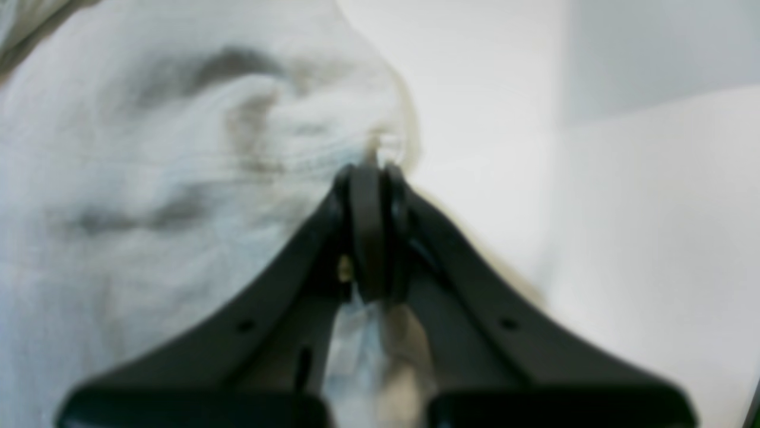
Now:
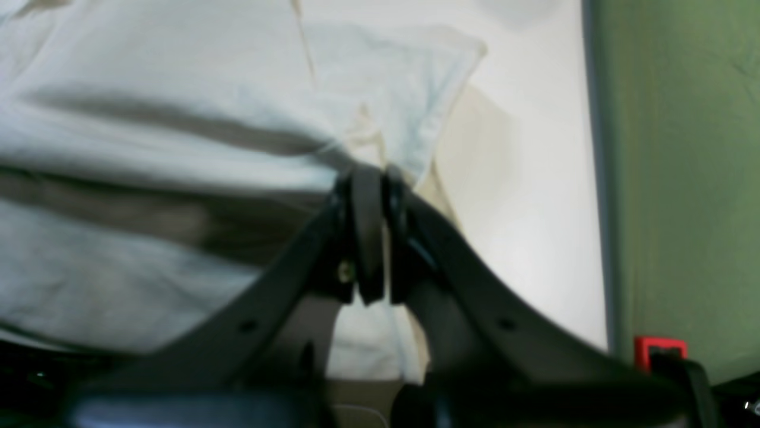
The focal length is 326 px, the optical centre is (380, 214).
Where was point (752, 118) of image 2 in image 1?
out of view
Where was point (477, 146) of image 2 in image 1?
out of view
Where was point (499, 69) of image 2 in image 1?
out of view
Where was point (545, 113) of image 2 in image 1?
out of view
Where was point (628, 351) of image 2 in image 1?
out of view
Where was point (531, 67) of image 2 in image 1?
out of view
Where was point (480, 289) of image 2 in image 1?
on the gripper
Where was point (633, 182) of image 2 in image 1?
out of view
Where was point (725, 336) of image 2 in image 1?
out of view
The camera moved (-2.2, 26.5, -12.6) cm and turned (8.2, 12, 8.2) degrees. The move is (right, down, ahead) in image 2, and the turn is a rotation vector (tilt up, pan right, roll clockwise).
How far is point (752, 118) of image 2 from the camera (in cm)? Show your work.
Match in image 1: out of view, so can't triangulate
Depth: about 24.0 cm
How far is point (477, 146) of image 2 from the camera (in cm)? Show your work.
Match in image 1: out of view, so can't triangulate
Depth: about 20.4 cm
